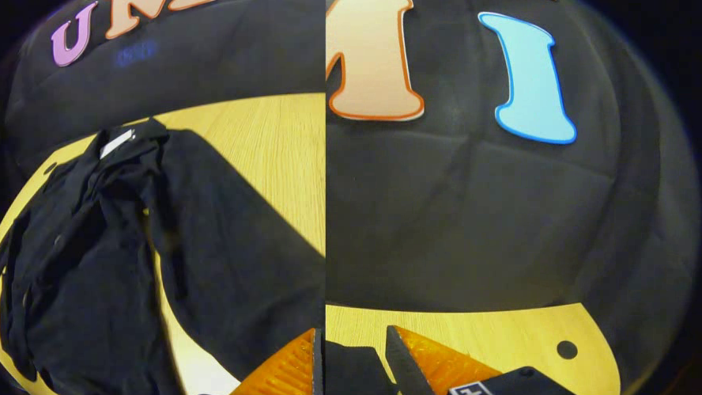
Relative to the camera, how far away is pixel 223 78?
378mm

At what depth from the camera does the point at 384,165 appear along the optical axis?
39.4 cm

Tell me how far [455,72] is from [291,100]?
0.887ft

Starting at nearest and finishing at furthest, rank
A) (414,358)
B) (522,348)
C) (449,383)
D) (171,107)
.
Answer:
(449,383), (414,358), (522,348), (171,107)

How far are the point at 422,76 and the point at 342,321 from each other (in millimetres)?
439

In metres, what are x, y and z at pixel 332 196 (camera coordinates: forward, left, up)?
(0.416, 0.029, 0.002)

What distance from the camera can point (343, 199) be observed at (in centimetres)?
41.3

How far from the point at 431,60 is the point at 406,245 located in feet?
1.104

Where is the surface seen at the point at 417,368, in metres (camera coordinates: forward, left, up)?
(0.081, -0.030, -0.075)

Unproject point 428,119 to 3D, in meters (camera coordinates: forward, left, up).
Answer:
(0.369, -0.118, 0.137)

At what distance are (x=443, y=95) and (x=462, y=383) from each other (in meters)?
0.397

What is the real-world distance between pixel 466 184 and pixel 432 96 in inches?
6.11

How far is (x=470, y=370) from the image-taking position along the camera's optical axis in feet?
0.238

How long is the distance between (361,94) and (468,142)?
17.8cm

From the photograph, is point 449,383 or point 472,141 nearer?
point 449,383

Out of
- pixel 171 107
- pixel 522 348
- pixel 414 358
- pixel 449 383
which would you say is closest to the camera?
pixel 449 383

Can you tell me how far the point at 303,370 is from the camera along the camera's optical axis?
8.1 centimetres

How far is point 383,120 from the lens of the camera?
0.386m

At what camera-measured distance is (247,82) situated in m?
0.389

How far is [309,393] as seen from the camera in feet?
0.206

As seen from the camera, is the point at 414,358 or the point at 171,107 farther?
the point at 171,107

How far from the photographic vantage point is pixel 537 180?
332 mm
